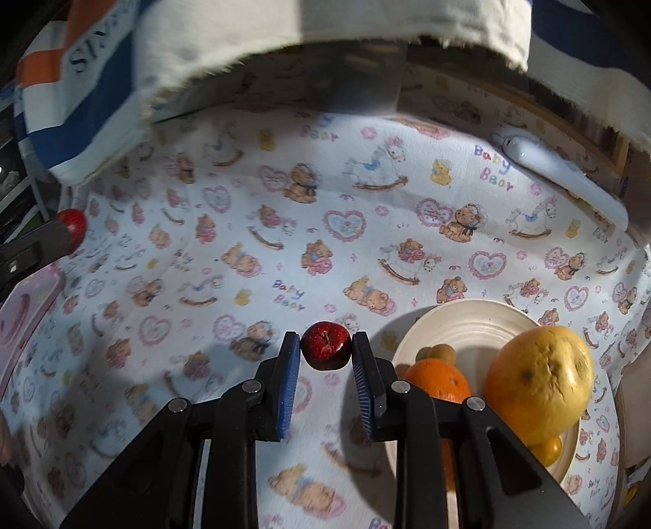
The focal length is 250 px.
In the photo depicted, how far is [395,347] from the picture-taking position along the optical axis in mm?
188

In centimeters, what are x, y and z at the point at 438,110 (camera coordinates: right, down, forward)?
(11.2, -16.3, 19.0)

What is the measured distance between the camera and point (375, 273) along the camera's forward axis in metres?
0.226

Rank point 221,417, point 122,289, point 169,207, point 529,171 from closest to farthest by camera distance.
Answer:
point 221,417, point 529,171, point 122,289, point 169,207

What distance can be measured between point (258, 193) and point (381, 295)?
145 mm

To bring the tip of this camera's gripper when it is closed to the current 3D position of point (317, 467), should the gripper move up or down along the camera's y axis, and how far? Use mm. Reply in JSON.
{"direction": "down", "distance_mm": 84}

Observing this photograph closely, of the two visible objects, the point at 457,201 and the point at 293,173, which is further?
the point at 293,173

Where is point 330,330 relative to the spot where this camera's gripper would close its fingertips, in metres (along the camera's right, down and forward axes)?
(0.001, -0.009, -0.007)

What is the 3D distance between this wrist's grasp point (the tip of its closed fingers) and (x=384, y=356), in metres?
0.075

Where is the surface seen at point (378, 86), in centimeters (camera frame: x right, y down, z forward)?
(3.9, -13.9, 14.4)

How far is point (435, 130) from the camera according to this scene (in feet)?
0.465

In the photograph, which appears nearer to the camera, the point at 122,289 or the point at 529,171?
the point at 529,171

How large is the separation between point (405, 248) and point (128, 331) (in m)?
0.265

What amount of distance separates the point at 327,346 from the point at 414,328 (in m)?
0.082

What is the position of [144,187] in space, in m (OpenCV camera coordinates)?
(-0.232, -0.111, 0.243)

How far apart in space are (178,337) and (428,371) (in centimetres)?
19.1

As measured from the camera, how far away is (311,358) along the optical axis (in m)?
0.117

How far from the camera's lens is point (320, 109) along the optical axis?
15.6 cm

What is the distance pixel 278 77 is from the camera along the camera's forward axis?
224 mm

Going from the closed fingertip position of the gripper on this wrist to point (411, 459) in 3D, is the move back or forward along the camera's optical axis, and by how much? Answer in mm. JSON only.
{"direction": "back", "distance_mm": 82}

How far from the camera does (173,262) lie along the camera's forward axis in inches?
9.50

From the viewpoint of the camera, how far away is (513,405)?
104 mm

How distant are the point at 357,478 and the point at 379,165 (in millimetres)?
211

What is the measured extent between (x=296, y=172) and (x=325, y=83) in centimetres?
7.6

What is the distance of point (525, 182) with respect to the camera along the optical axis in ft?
0.422

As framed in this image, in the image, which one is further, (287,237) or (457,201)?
(287,237)

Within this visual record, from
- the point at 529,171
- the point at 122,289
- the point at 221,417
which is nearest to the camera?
the point at 221,417
